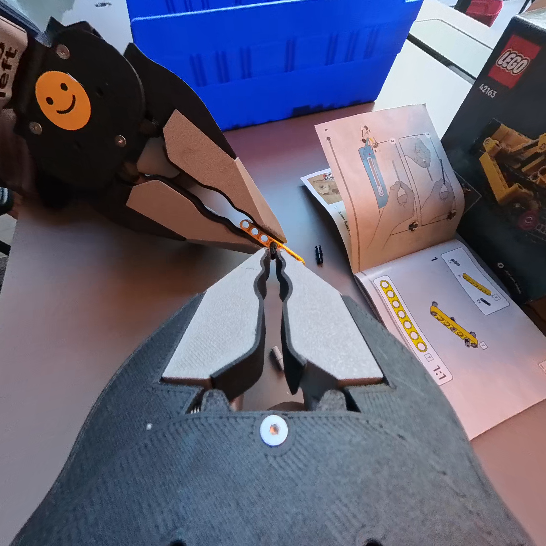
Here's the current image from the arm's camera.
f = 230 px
Does the camera see the point at (287, 353) from a shorter distance than the point at (259, 384)? Return a boolean.
true
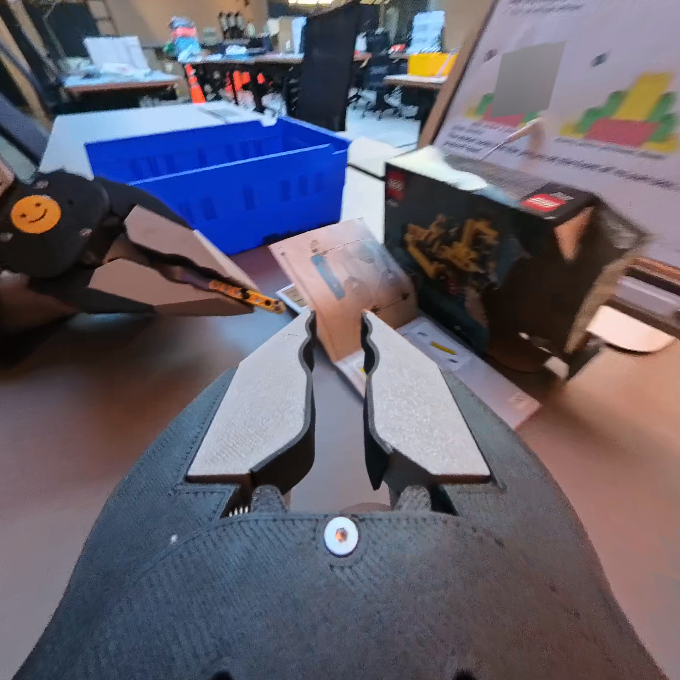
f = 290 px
Does the camera see the point at (168, 45) from a shorter distance than the point at (239, 250)? Return a boolean.
false
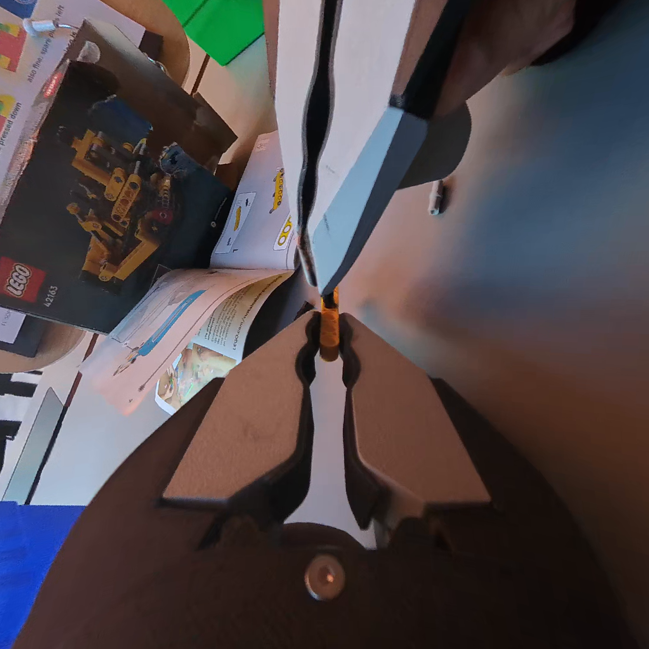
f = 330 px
Does the camera see the point at (452, 315) from a shorter distance than the point at (396, 36)? Return a boolean.
false
